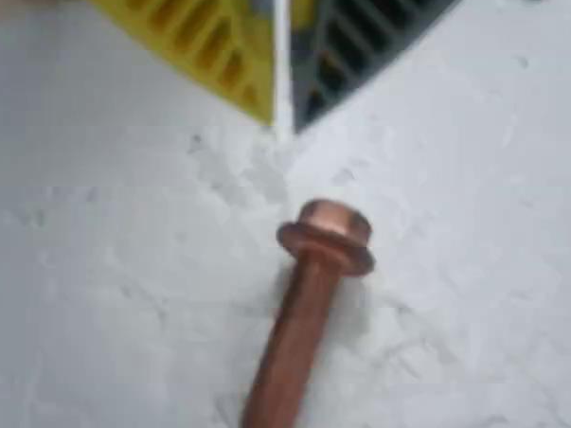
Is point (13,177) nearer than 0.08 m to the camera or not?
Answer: no
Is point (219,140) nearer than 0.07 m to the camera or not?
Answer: no
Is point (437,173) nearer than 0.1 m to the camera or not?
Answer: no
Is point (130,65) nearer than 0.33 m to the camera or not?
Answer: yes
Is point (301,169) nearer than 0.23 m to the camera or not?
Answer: yes
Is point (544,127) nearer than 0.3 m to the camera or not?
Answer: yes
